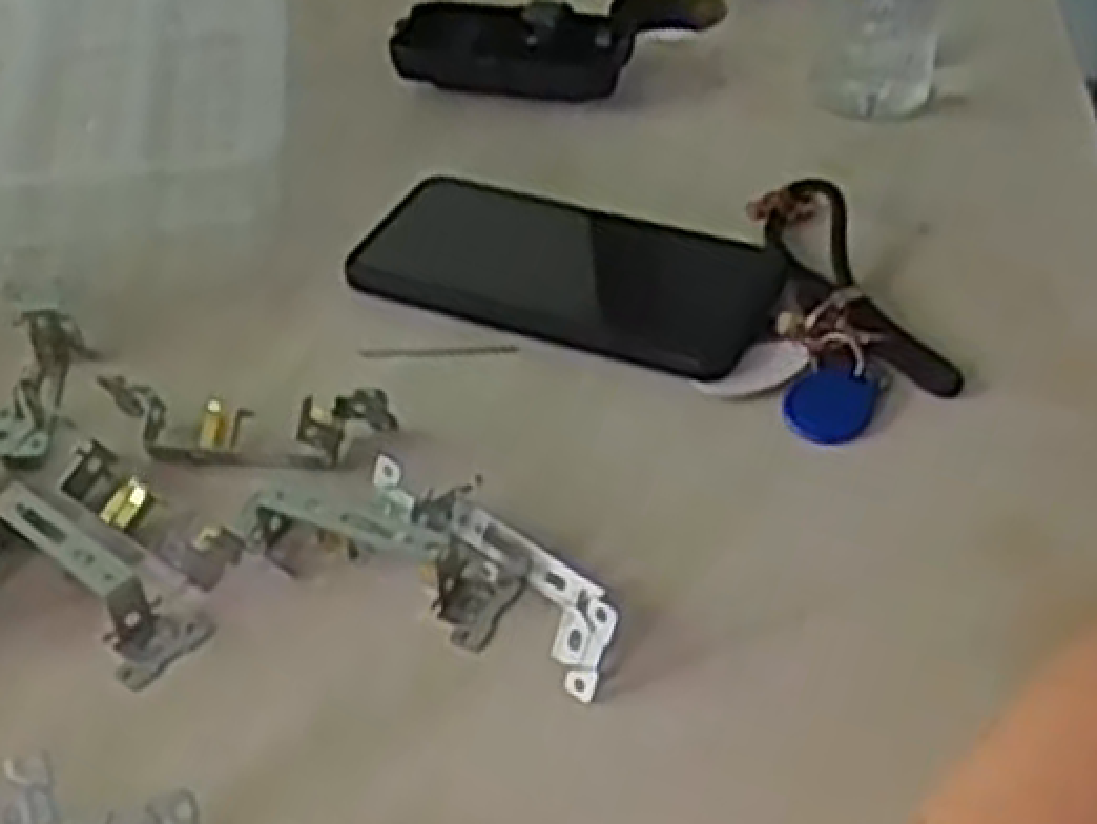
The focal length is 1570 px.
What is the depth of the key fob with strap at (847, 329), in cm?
60.2
